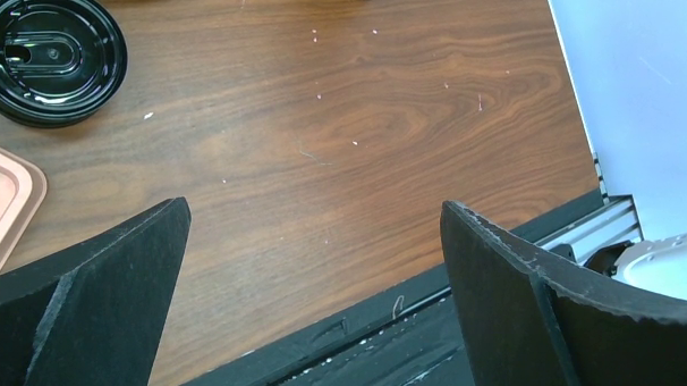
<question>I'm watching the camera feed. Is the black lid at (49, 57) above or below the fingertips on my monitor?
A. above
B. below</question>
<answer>A.</answer>
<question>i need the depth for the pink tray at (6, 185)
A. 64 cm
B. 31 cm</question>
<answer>B.</answer>
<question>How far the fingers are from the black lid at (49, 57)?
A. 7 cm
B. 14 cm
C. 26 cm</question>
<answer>C.</answer>
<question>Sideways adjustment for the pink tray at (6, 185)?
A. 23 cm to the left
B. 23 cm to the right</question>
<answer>A.</answer>
